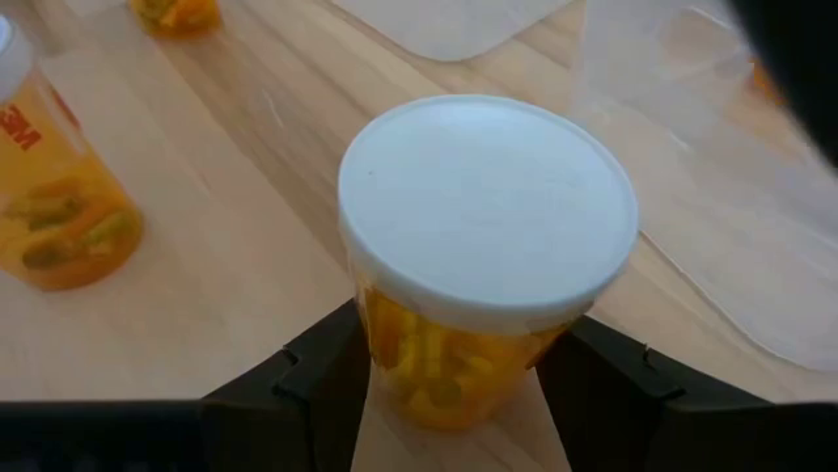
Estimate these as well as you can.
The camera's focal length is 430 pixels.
(1) Estimate how far from the lens the white cap located at (x=487, y=194) is. [cm] Leave out the unit.
Solution: 6.4
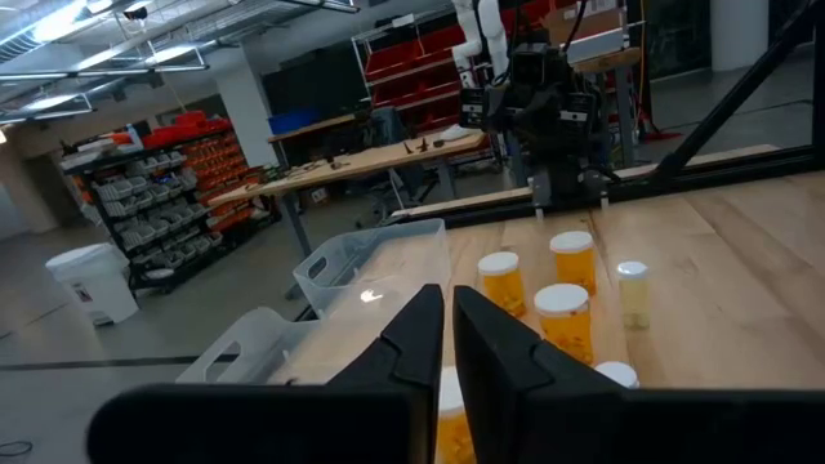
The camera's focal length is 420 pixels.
(2) Estimate how far from the lens the white cap located at (x=560, y=300) is. [cm] Leave out the unit.
Solution: 35.9
